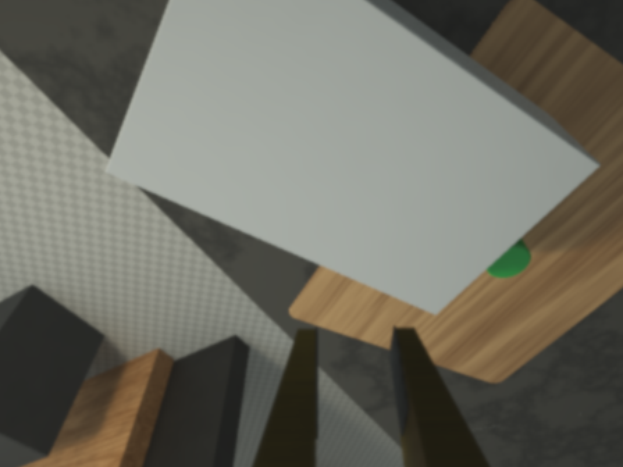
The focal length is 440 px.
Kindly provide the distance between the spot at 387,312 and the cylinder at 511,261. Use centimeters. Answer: 11.2
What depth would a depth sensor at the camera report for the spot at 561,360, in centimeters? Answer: 41.2
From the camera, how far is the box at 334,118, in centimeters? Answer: 19.6
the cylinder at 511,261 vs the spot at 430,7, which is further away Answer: cylinder at 511,261
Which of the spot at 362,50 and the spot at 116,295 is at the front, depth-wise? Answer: spot at 362,50
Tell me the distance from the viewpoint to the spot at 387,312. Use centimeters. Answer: 36.8
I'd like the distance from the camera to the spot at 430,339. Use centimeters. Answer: 39.1
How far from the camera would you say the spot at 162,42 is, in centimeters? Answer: 17.7
